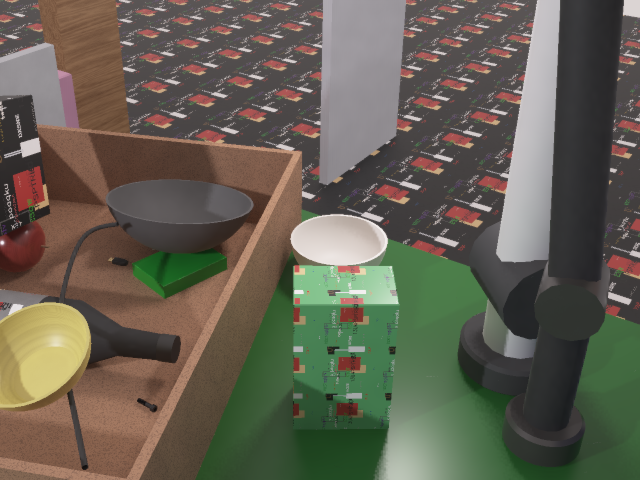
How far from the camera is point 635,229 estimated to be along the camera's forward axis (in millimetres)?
2751

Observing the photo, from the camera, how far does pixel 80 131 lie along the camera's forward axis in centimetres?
116.1

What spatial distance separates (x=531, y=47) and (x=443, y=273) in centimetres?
41.1

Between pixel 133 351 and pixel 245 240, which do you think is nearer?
pixel 133 351

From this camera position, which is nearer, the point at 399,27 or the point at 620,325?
the point at 620,325

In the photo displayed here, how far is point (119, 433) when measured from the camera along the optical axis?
828 millimetres

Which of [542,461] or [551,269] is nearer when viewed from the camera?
[551,269]

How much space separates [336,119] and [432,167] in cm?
46.0

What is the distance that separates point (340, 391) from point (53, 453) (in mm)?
286

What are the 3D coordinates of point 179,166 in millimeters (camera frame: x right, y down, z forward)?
(-197, -103, 1158)

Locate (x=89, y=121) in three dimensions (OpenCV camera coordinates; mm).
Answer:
(-848, -436, 3032)

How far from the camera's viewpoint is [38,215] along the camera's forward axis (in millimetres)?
1014

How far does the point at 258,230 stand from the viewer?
3.089 ft

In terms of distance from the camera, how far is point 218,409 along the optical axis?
2.751 ft

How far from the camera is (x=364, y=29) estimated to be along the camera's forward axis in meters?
2.852

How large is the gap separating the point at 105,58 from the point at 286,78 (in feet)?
3.526

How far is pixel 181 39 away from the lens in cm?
432.6
